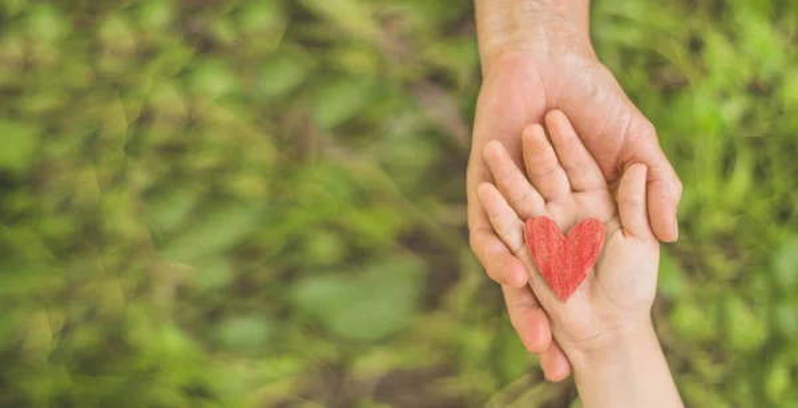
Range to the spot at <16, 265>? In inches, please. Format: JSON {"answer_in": 30.6}
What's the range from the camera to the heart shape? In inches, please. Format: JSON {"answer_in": 26.6}
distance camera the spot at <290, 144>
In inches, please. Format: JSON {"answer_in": 31.6}
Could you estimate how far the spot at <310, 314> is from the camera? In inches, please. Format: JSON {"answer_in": 30.2}
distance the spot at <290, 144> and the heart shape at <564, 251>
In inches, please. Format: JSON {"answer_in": 8.9}
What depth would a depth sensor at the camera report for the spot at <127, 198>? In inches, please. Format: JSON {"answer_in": 31.1}
